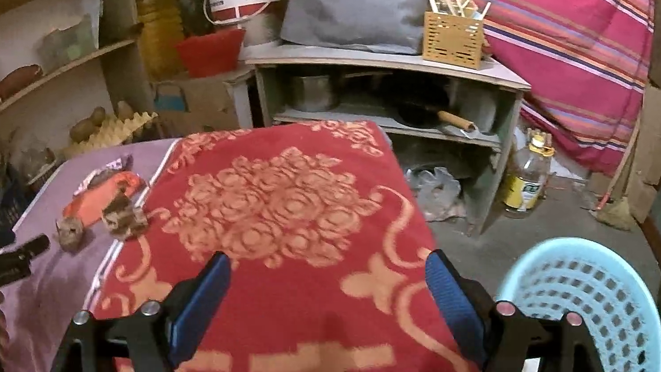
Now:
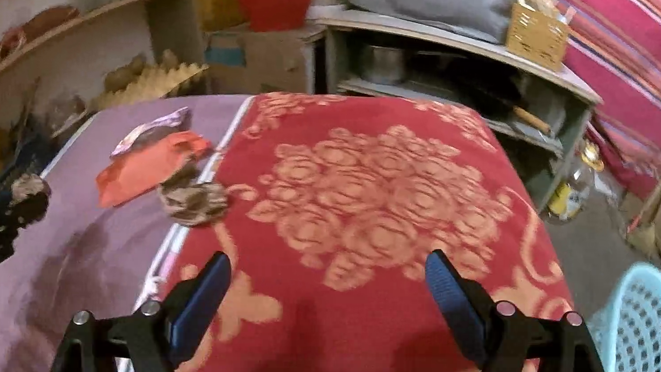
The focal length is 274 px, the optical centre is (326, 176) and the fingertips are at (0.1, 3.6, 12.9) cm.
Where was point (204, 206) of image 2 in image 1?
[130, 224]
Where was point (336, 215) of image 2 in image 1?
[221, 224]
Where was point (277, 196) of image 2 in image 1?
[183, 214]
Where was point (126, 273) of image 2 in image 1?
[82, 277]
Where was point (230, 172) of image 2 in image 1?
[154, 200]
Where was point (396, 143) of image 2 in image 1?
[283, 162]
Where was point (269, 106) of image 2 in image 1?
[189, 145]
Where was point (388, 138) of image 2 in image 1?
[278, 159]
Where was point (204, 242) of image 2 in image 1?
[132, 250]
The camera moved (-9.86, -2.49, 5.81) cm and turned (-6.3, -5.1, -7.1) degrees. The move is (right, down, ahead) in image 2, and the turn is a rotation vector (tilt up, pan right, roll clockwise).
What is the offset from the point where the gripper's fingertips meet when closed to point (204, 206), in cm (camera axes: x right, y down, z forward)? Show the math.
Match in image 1: (130, 224)
Lens distortion: too large to triangulate
Depth ≈ 21.1 cm
Right of the camera ≈ -10.2 cm
Down from the camera ≈ 2.6 cm
From the fingertips = (right, down, depth) − fingertips = (-10.2, 2.6, 21.1) − (0.1, 3.6, 12.9) = (-10.3, -1.0, 8.2) cm
If I closed now, would that point be between the fingertips? no
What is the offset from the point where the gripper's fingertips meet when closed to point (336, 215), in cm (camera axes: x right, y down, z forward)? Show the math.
Match in image 1: (221, 224)
Lens distortion: too large to triangulate
Depth ≈ 22.6 cm
Right of the camera = (x − centre x) × depth ÷ focal length = (336 − 326) × 22.6 ÷ 274 = 0.8 cm
Down from the camera = (y − centre y) × depth ÷ focal length = (215 − 176) × 22.6 ÷ 274 = 3.2 cm
From the fingertips = (right, down, depth) − fingertips = (0.8, 3.2, 22.6) − (0.1, 3.6, 12.9) = (0.7, -0.4, 9.7) cm
If I closed now, would that point be between the fingertips? no
